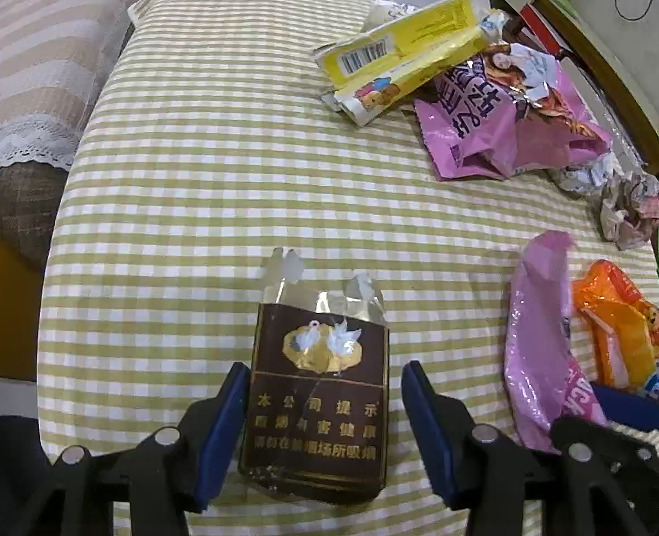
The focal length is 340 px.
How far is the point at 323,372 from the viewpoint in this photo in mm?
110

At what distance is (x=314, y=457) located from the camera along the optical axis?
98 mm

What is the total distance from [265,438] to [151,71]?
217mm

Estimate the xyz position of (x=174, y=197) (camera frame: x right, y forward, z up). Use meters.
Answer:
(-0.073, 0.146, 0.034)

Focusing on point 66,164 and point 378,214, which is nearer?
point 378,214

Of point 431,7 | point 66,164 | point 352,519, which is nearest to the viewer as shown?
point 352,519

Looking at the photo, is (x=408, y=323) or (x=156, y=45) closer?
(x=408, y=323)

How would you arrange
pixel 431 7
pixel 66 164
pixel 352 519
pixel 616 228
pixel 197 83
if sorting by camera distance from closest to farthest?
pixel 352 519 → pixel 431 7 → pixel 197 83 → pixel 616 228 → pixel 66 164

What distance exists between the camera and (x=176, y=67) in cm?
17.6

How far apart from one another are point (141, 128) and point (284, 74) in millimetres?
95

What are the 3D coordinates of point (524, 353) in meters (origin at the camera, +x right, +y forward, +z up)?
(0.097, 0.145, -0.042)

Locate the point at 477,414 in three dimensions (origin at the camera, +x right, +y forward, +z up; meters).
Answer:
(0.074, 0.146, -0.071)

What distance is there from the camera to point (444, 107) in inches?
7.72

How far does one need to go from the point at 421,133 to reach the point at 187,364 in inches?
7.25

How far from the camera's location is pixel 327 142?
0.588 feet

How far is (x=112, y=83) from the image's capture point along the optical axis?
161mm

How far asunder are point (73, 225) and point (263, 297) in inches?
4.09

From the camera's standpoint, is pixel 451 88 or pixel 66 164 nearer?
pixel 451 88

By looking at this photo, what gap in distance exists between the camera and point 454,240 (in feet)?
0.581

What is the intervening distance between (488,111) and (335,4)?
0.195 meters

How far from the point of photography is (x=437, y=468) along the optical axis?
72 millimetres

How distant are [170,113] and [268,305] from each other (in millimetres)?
129

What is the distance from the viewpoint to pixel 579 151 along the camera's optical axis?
0.569 feet
